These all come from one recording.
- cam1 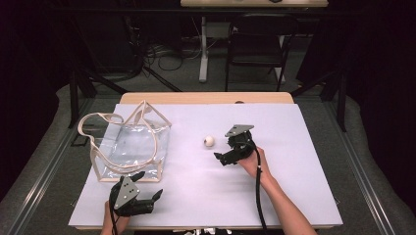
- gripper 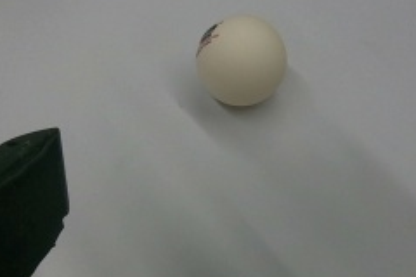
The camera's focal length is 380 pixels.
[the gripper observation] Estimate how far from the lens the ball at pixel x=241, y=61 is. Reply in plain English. The ball at pixel x=241, y=61 sits 14.9 cm from the camera.
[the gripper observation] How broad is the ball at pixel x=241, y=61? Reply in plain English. A gripper closing on the ball at pixel x=241, y=61 needs an opening of about 3.8 cm.
